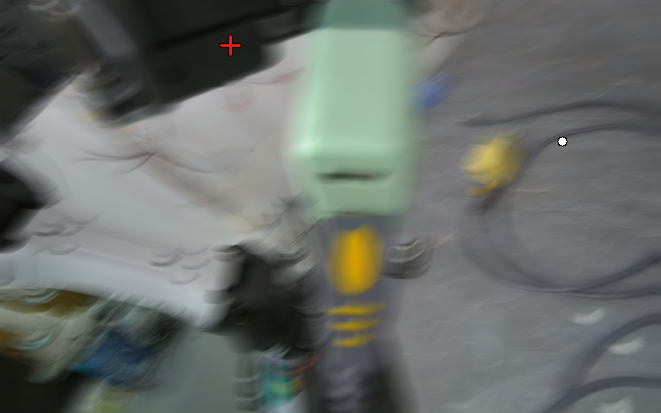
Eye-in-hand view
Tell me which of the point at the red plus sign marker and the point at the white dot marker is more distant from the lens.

The point at the white dot marker.

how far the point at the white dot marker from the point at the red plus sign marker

38.7 centimetres.

